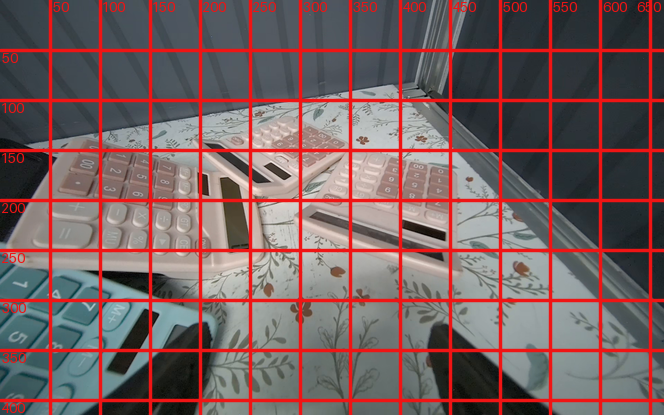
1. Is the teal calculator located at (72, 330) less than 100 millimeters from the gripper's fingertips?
No
